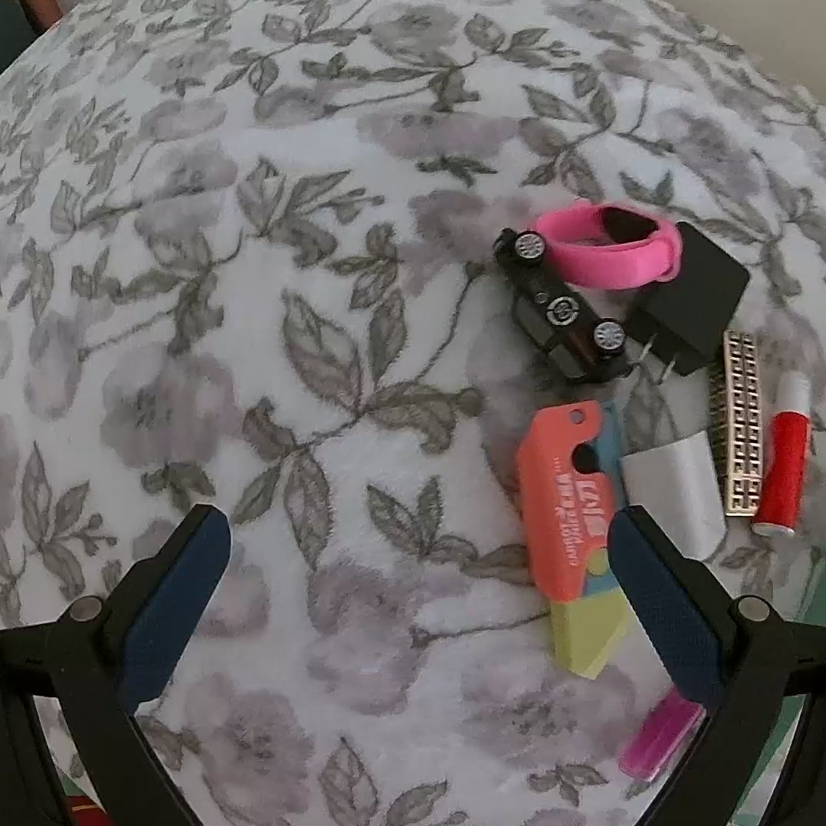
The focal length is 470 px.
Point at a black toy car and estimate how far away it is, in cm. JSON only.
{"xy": [585, 347], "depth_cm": 15.8}
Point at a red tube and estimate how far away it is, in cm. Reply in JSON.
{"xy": [790, 427], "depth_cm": 15.5}
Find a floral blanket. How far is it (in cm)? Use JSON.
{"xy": [194, 257], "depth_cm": 20.6}
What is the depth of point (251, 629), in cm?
16.0
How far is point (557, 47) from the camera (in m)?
0.244
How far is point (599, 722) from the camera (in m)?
0.144
